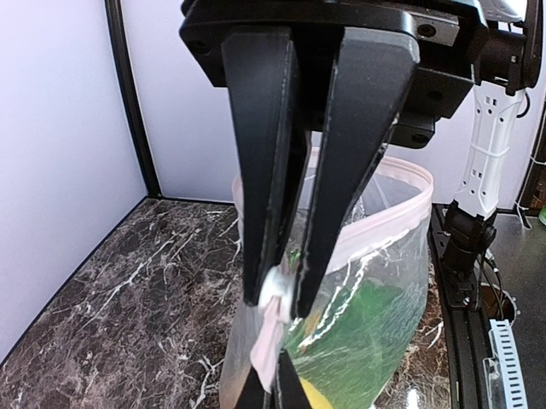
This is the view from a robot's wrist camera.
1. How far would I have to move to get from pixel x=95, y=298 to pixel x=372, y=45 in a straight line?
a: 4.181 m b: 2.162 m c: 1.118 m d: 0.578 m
d
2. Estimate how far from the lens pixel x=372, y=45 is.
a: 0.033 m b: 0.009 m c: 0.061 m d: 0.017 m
c
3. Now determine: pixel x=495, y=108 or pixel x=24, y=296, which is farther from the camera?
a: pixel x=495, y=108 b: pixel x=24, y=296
b
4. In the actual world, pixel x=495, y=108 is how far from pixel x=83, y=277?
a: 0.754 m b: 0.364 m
a
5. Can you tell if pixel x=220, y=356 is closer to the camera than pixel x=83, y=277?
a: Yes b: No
a
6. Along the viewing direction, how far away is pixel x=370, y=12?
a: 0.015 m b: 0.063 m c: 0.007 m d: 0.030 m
b
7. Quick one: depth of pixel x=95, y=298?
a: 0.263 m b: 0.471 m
b
